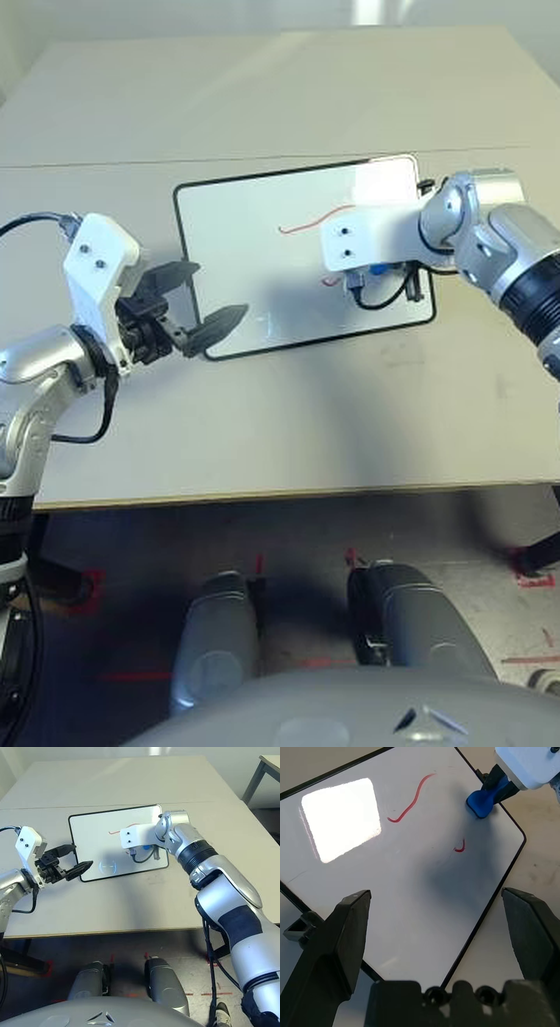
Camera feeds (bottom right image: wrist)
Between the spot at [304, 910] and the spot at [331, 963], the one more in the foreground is the spot at [331, 963].
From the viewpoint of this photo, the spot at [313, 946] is 2.1 in away.
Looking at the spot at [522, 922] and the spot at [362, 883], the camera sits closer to the spot at [522, 922].
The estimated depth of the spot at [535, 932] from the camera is 2.4 in.
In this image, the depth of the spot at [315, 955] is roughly 2.0 in.
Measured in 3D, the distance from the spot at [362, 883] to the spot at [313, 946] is 1.6 in.
